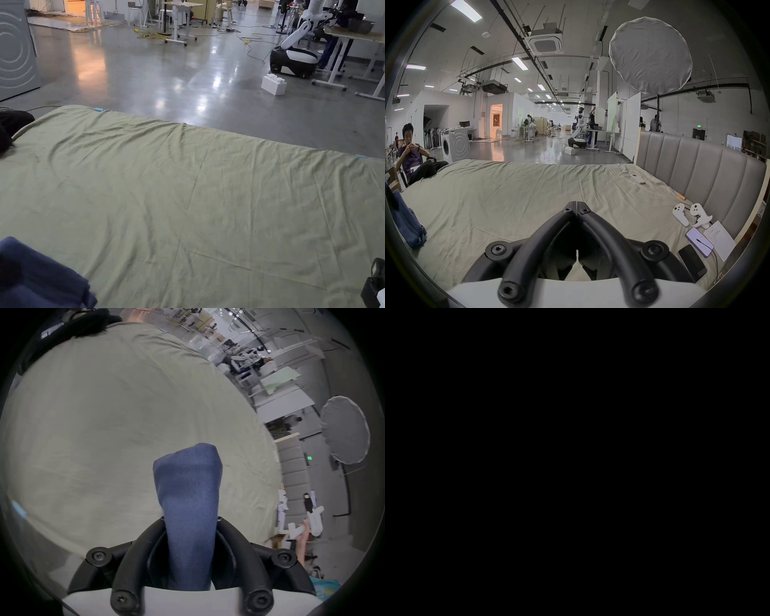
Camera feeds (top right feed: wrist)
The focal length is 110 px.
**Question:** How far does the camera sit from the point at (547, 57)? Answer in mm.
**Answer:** about 4688 mm

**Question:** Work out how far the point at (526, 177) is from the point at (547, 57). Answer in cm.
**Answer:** about 697.0 cm

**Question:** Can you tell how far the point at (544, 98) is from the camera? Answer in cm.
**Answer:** about 711.1 cm

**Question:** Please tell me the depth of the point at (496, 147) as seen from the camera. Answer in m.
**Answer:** about 3.878 m

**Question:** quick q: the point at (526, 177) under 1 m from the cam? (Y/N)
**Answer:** Y

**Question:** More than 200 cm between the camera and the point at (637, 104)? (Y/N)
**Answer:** Y

